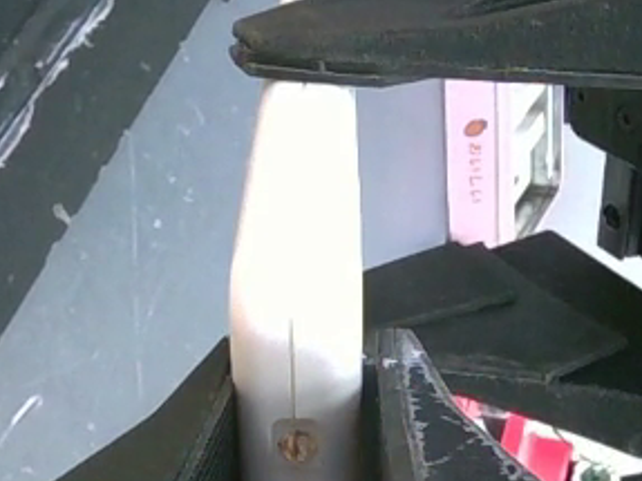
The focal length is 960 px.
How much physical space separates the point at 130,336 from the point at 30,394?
6.4cm

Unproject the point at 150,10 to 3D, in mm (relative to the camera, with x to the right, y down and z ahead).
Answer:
(-73, -100, 415)

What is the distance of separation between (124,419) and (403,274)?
259 millimetres

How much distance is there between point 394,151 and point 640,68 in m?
0.565

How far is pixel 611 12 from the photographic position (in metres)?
0.144

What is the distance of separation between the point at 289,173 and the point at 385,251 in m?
0.584

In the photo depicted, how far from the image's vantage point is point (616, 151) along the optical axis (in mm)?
205

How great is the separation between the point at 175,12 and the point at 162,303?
13.3 centimetres

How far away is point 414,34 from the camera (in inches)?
6.14

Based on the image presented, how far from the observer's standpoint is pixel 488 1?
0.160 m

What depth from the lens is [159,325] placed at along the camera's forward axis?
450mm

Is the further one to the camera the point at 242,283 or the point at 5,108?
the point at 5,108

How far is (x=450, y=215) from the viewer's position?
85.3 centimetres

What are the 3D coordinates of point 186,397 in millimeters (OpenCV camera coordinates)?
(-15, 18, 114)

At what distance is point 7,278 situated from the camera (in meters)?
0.356

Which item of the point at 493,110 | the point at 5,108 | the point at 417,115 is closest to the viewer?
the point at 5,108

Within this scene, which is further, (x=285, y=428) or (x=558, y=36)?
(x=558, y=36)

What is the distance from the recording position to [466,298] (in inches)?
7.83

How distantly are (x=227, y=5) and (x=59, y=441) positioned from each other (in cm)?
21.8

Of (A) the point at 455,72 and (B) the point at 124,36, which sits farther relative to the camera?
(B) the point at 124,36

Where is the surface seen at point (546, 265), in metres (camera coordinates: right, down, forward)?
(0.050, 0.005, 0.210)

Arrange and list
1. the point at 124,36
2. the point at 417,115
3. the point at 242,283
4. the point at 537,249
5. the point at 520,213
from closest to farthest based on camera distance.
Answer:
the point at 242,283 → the point at 537,249 → the point at 124,36 → the point at 417,115 → the point at 520,213

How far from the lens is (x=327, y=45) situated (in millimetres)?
160
